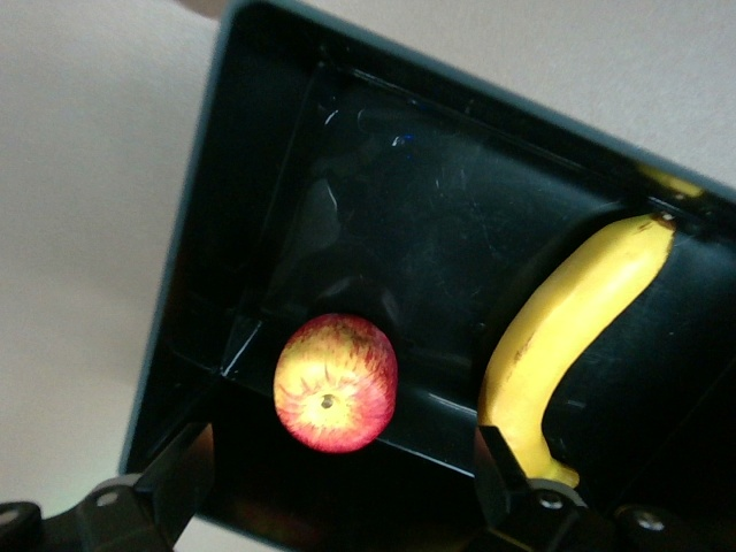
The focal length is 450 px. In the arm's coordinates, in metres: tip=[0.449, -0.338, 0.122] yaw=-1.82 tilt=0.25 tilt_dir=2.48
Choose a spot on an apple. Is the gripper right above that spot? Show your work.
Apple: pixel (336, 378)
Spot straight below the gripper: (367, 348)
Gap right in the picture ≈ -0.015 m
Gap up in the picture ≈ -0.010 m
Picture right, in the arm's axes = (cos(yaw), sin(yaw)) = (cos(-1.82), sin(-1.82)) = (-0.247, -0.969)
Picture up, in the arm's axes = (-sin(yaw), cos(yaw)) = (0.969, -0.247)
Move = gap right × picture right + gap up × picture up = -0.015 × (-0.247, -0.969) + (-0.010) × (0.969, -0.247) = (-0.006, 0.017) m
New position = tip + move = (0.449, -0.338) + (-0.006, 0.017) = (0.443, -0.321) m
Length of the move = √((-0.006)² + 0.017²) = 0.018 m
Lined up (within 0.02 m)? 0.018 < 0.02, so yes
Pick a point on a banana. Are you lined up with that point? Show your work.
Banana: pixel (599, 281)
Spot straight below the gripper: (367, 348)
Gap right in the picture ≈ 0.120 m
Gap up in the picture ≈ 0.037 m
Picture right, in the arm's axes = (cos(yaw), sin(yaw)) = (cos(-1.82), sin(-1.82)) = (-0.247, -0.969)
Picture up, in the arm's axes = (-sin(yaw), cos(yaw)) = (0.969, -0.247)
Move = gap right × picture right + gap up × picture up = 0.120 × (-0.247, -0.969) + 0.037 × (0.969, -0.247) = (0.006, -0.125) m
New position = tip + move = (0.449, -0.338) + (0.006, -0.125) = (0.455, -0.463) m
Length of the move = √(0.006² + (-0.125)²) = 0.125 m
Lined up (within 0.02 m)? 0.125 ≥ 0.02, so no
